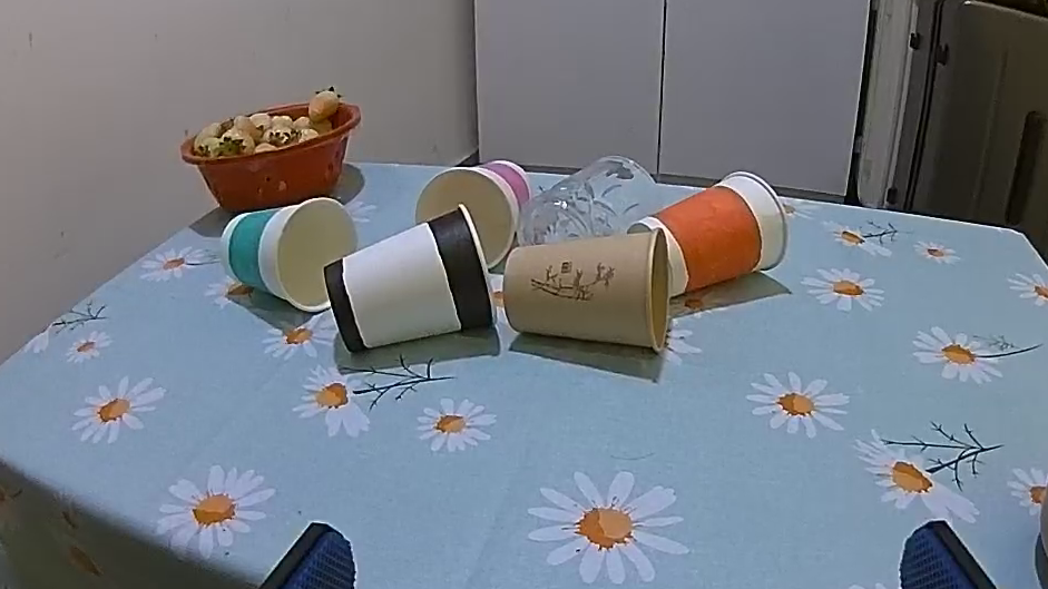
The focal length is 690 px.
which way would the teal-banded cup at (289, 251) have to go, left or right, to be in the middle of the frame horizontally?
right
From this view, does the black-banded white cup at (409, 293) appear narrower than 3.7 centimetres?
no
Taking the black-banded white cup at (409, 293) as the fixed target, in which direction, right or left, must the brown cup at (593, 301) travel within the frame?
left
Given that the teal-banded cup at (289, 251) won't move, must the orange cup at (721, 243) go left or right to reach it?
left
